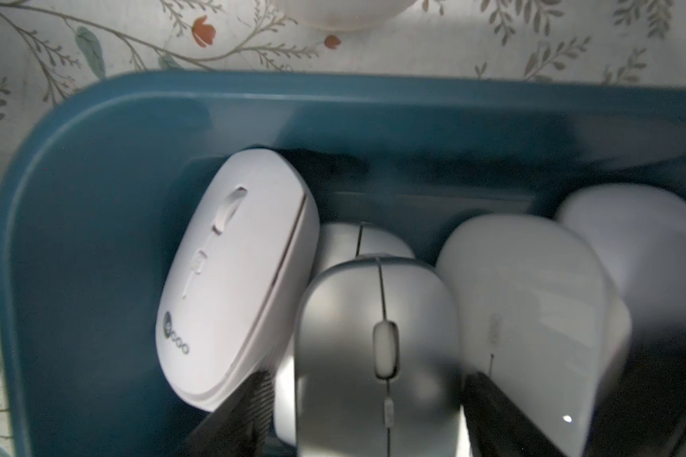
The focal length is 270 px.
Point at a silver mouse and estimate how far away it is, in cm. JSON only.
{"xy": [378, 372], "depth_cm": 8.3}
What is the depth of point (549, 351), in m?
0.08
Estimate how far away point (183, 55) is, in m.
0.12
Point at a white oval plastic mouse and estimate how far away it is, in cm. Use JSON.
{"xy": [524, 276], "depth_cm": 8.7}
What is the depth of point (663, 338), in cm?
10.2
